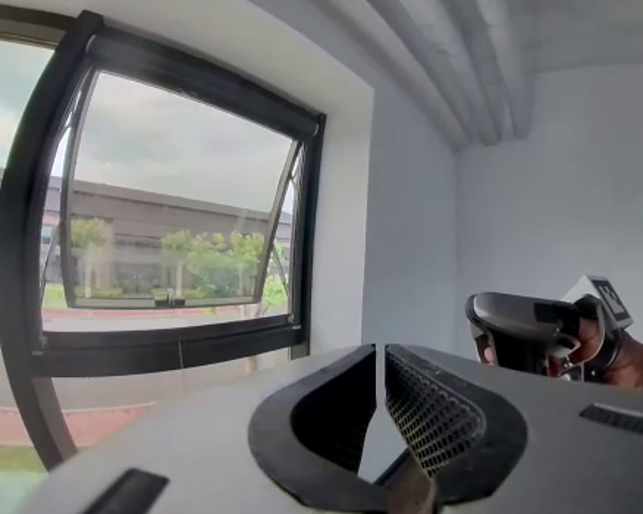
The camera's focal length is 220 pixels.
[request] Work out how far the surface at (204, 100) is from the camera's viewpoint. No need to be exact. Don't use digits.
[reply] Six hundred twenty-one millimetres.
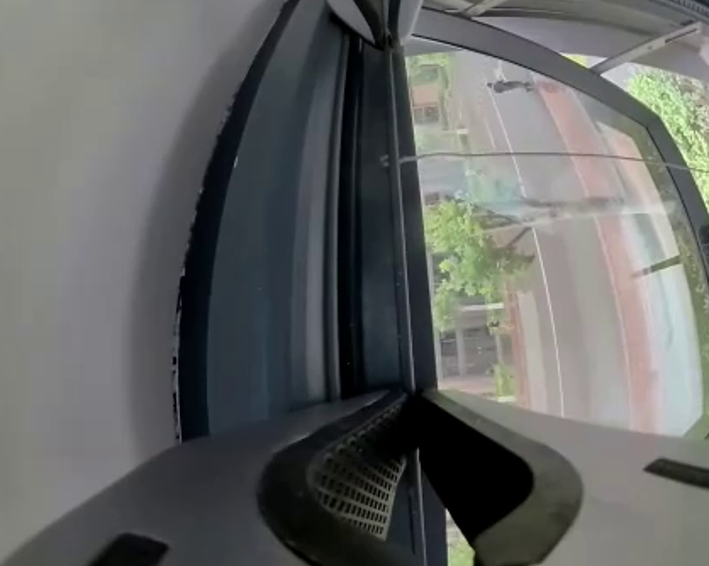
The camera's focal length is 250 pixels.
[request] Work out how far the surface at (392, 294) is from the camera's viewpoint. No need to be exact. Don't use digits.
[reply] One hundred fifteen millimetres.
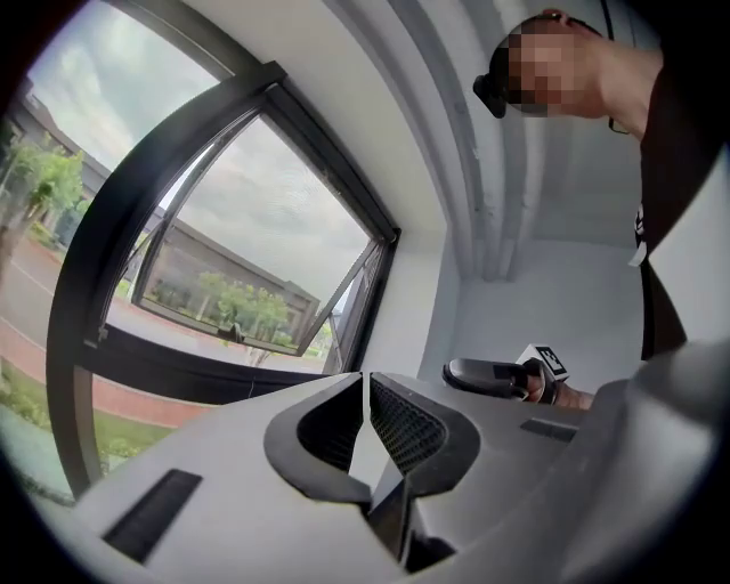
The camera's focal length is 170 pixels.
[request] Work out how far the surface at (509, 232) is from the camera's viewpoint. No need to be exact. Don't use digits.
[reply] One thousand sixty-five millimetres.
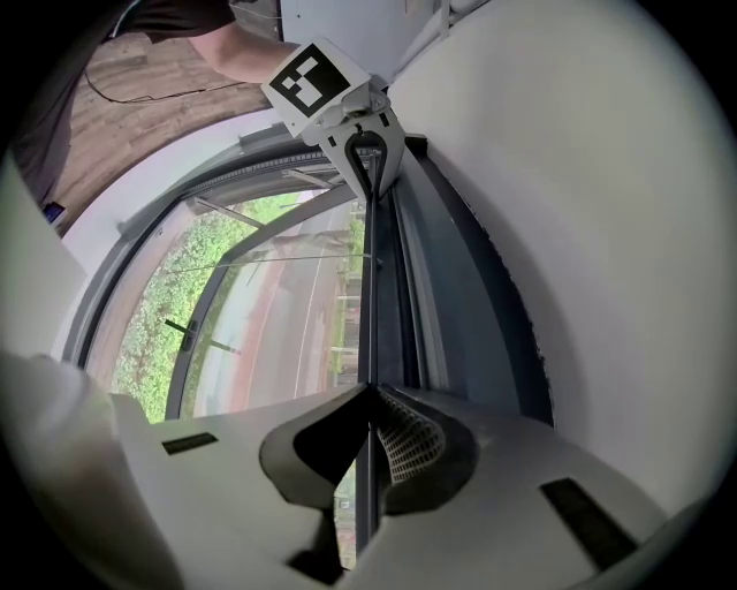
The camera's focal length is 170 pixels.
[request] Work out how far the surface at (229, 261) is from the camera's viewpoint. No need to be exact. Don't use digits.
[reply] Six hundred forty-three millimetres.
